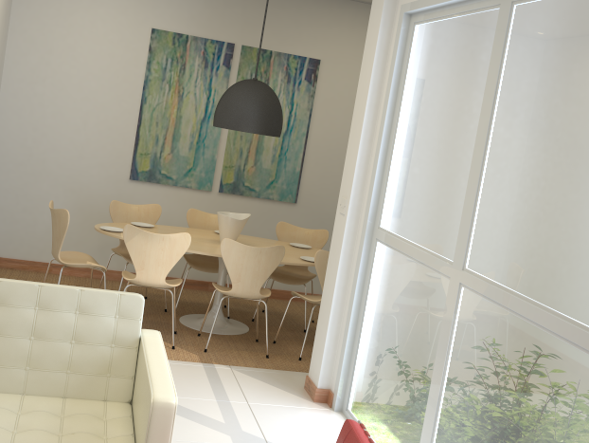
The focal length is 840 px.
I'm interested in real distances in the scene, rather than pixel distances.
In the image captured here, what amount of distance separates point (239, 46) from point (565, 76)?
17.3 ft

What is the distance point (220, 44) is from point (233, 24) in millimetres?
244

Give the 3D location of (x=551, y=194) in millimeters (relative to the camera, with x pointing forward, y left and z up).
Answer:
(3499, -1073, 111)

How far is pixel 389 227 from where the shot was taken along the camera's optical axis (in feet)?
17.3

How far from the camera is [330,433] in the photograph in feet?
17.1

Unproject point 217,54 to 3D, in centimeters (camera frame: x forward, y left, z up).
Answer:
(832, 77, 167)

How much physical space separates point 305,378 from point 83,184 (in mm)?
3294

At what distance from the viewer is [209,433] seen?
4.90 metres

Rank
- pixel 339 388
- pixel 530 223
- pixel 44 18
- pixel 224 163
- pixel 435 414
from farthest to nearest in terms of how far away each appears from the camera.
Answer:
1. pixel 224 163
2. pixel 44 18
3. pixel 339 388
4. pixel 435 414
5. pixel 530 223

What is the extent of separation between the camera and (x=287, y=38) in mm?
8478

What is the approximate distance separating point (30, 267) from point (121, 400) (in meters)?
4.72

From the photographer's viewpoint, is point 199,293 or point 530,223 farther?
point 199,293

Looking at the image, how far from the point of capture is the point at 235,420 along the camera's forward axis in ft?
16.9

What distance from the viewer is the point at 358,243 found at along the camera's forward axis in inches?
221

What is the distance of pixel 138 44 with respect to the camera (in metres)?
8.16

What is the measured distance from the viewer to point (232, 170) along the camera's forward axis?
28.0ft

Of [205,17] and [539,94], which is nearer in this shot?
[539,94]

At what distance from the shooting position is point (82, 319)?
3.89 metres

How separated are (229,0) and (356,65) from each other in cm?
147

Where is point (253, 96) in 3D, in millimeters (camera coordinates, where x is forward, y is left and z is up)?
(6918, 341, 1037)

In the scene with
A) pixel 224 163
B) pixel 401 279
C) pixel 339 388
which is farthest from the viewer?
pixel 224 163

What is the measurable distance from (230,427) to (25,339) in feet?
5.37
